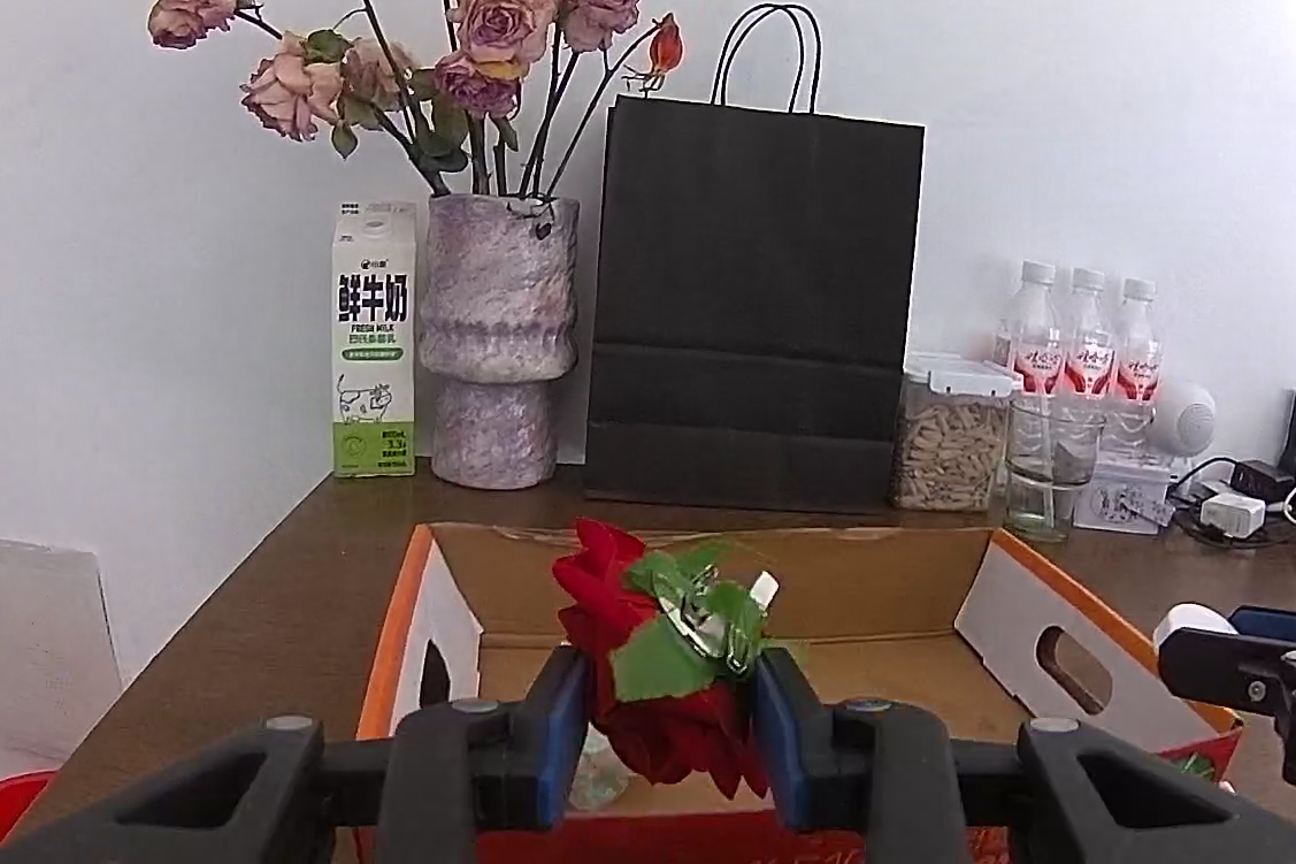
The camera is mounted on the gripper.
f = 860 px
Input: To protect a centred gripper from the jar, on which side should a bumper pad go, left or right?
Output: right
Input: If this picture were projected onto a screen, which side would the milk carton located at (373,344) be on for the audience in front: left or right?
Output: left
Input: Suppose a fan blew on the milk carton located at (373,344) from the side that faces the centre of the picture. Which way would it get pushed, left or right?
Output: left
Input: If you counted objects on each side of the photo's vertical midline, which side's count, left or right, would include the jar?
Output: right
